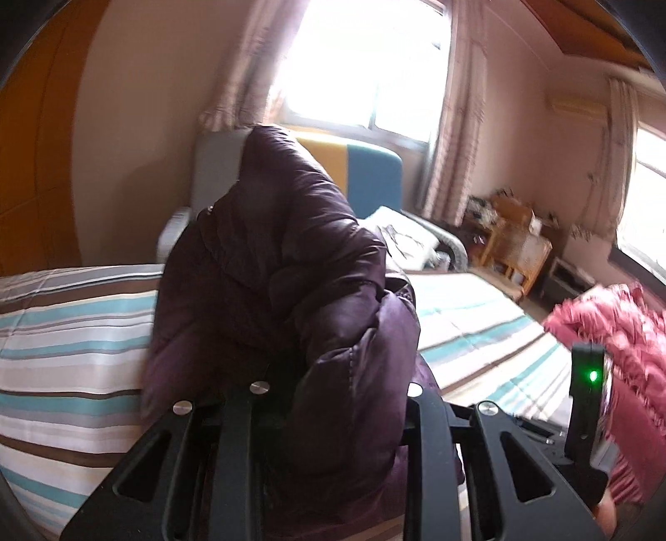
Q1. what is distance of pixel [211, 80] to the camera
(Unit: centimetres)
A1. 96.2 centimetres

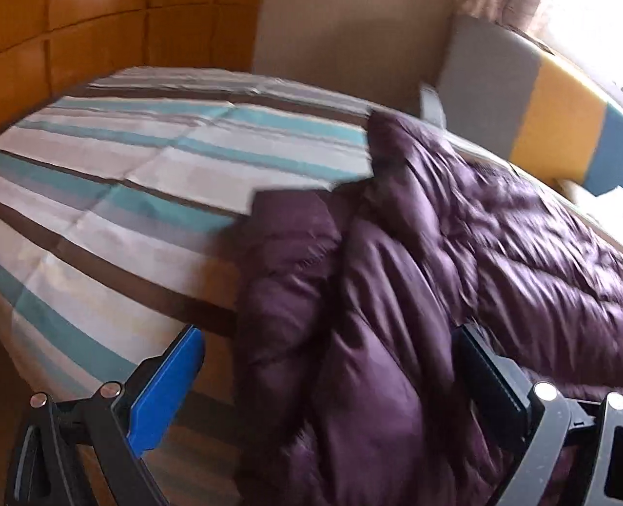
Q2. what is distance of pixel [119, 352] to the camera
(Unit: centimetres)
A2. 13.4 centimetres

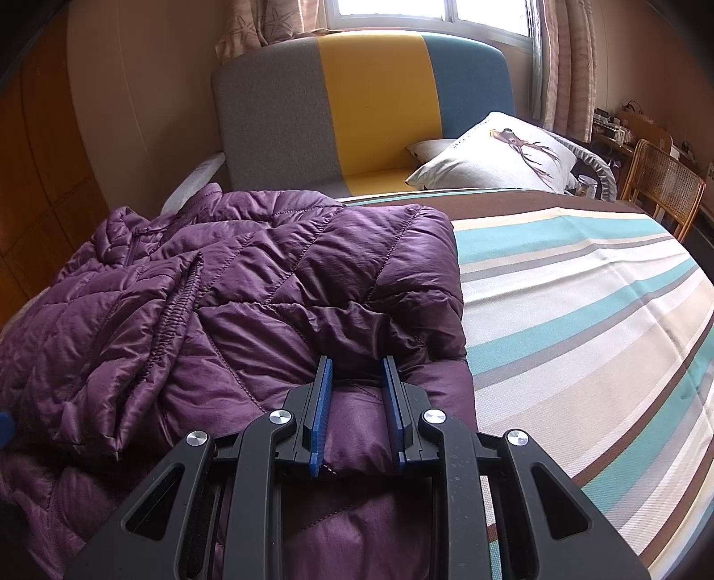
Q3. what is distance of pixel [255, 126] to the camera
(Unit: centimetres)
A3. 72.5 centimetres

